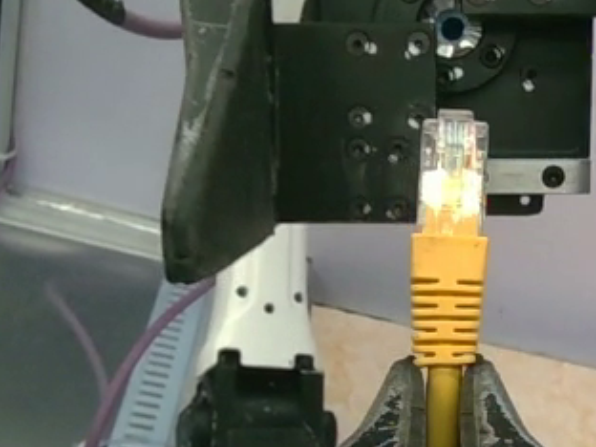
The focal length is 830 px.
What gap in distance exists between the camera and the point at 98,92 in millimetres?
762

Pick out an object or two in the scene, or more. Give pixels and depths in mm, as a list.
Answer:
- plug (447, 184): 136 mm

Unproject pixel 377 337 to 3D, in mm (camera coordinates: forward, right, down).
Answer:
(784, 76, 108)

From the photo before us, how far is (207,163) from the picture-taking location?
0.149m

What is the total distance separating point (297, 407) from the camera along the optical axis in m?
0.502

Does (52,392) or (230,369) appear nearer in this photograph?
(230,369)

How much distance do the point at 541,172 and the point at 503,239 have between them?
0.620 meters

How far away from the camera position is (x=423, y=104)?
20.3 cm

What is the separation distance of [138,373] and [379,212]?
504mm

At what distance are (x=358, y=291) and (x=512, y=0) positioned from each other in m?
0.677

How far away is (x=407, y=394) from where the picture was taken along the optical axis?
0.122 metres

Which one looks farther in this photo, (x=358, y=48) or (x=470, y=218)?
(x=358, y=48)

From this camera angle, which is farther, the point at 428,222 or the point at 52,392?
the point at 52,392

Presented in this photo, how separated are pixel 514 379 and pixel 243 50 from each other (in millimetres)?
685

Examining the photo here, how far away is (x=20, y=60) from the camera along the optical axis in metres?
0.753

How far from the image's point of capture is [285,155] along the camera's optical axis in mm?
212

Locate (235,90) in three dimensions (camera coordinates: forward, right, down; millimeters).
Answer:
(164, -11, -25)

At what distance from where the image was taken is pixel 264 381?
502mm
